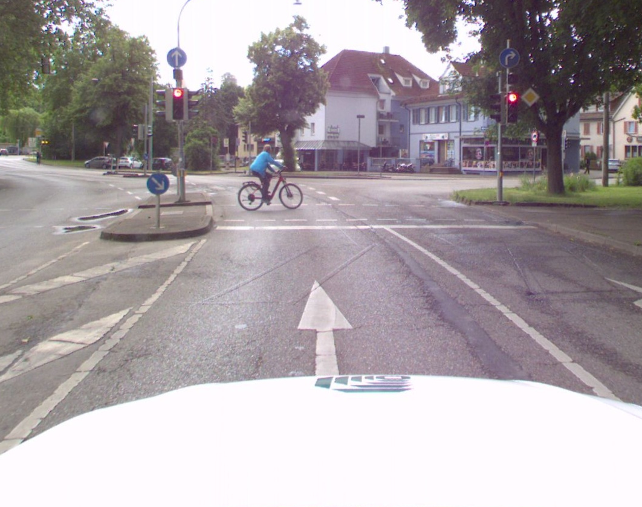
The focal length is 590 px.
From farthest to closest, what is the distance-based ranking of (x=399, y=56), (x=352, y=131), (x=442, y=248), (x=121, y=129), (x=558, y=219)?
1. (x=121, y=129)
2. (x=399, y=56)
3. (x=352, y=131)
4. (x=558, y=219)
5. (x=442, y=248)

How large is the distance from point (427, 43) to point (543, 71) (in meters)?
4.36

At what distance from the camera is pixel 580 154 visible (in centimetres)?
6710

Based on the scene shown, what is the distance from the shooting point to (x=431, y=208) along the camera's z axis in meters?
16.8

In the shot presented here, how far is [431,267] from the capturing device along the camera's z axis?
7.94m

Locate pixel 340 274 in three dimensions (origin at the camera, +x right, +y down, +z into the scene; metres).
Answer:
(0.26, 0.24, 7.54)

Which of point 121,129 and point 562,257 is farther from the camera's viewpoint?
point 121,129

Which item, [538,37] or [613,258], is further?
[538,37]

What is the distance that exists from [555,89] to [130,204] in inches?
580

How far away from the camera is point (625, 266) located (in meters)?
8.03

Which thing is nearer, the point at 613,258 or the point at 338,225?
the point at 613,258

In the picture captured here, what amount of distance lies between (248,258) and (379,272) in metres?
2.21

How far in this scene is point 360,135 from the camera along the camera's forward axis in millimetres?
64321

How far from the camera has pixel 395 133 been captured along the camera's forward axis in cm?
6689

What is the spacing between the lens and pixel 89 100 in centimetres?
7341

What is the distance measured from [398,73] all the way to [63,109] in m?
43.8

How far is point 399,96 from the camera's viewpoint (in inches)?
2574

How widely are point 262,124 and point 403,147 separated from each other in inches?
1052

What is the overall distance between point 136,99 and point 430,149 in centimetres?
4045

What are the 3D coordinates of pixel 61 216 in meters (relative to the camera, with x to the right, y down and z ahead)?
(-6.60, -1.00, 15.48)

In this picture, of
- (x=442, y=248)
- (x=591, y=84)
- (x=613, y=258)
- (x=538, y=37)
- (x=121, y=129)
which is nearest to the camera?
(x=613, y=258)

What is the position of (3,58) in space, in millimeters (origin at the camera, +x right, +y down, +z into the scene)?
(-19972, -12140, 36702)

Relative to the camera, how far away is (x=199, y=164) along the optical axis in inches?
1973
